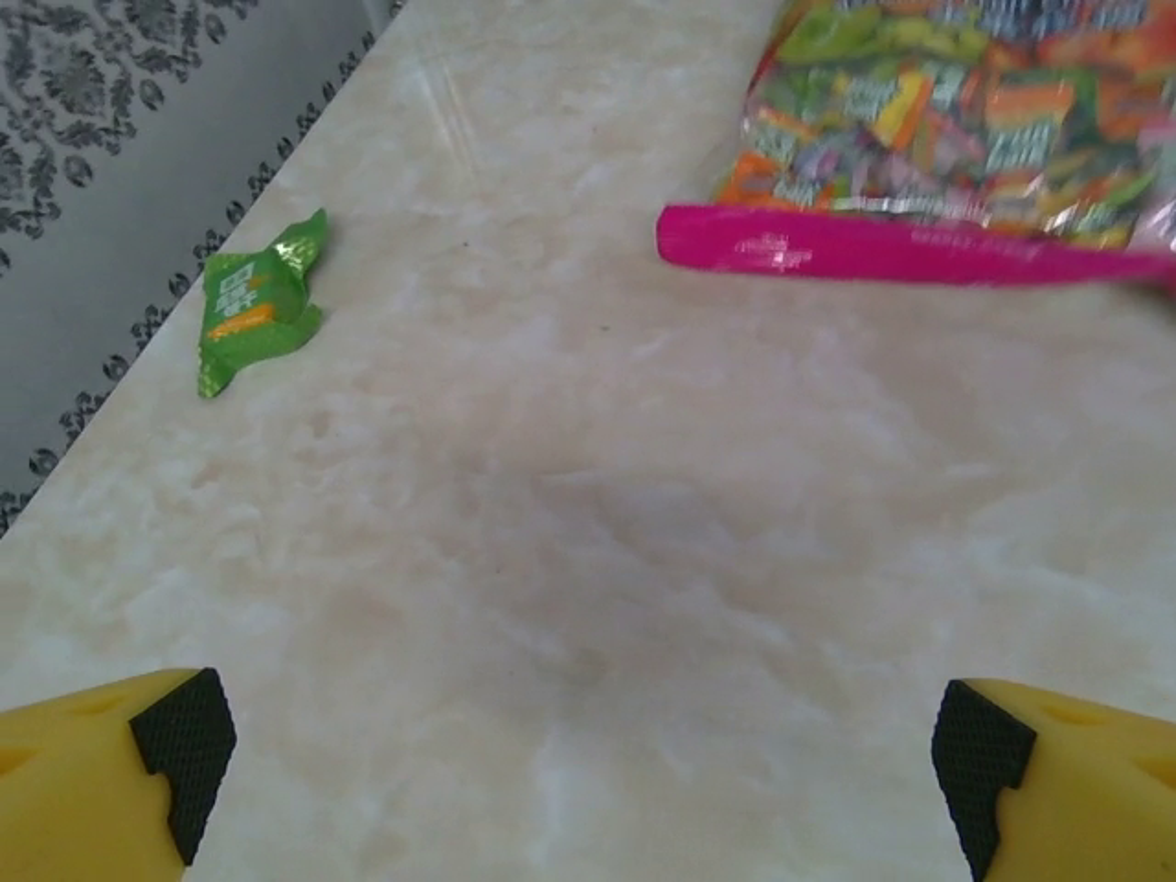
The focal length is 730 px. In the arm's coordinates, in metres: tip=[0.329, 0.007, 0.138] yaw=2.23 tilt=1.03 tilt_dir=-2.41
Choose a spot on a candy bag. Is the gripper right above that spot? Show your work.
Candy bag: at (956, 129)
Spot straight below the gripper: (634, 815)
Gap right in the picture ≈ 0.126 m
Gap up in the picture ≈ 0.213 m
Picture right, in the arm's axes = (cos(yaw), sin(yaw)) = (cos(2.23), sin(2.23)) = (-0.612, 0.790)
Picture up, in the arm's axes = (-sin(yaw), cos(yaw)) = (-0.790, -0.612)
Move = gap right · picture right + gap up · picture up = 0.126 · (-0.612, 0.790) + 0.213 · (-0.790, -0.612) = (-0.245, -0.031) m
Target = tip + move = (0.329, 0.007) + (-0.245, -0.031) = (0.084, -0.024) m
Distance to move = √((-0.245)² + (-0.031)²) = 0.247 m
Lined up (within 0.02 m)? 0.247 ≥ 0.02, so no
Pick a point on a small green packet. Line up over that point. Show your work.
Small green packet: at (260, 322)
Spot straight below the gripper: (634, 815)
Gap right in the picture ≈ -0.148 m
Gap up in the picture ≈ 0.184 m
Picture right, in the arm's axes = (cos(yaw), sin(yaw)) = (cos(2.23), sin(2.23)) = (-0.612, 0.790)
Picture up, in the arm's axes = (-sin(yaw), cos(yaw)) = (-0.790, -0.612)
Move = gap right · picture right + gap up · picture up = -0.148 · (-0.612, 0.790) + 0.184 · (-0.790, -0.612) = (-0.055, -0.230) m
Target = tip + move = (0.329, 0.007) + (-0.055, -0.230) = (0.274, -0.223) m
Distance to move = √((-0.055)² + (-0.230)²) = 0.236 m
Already lined up (within 0.02 m)? 0.236 ≥ 0.02, so no
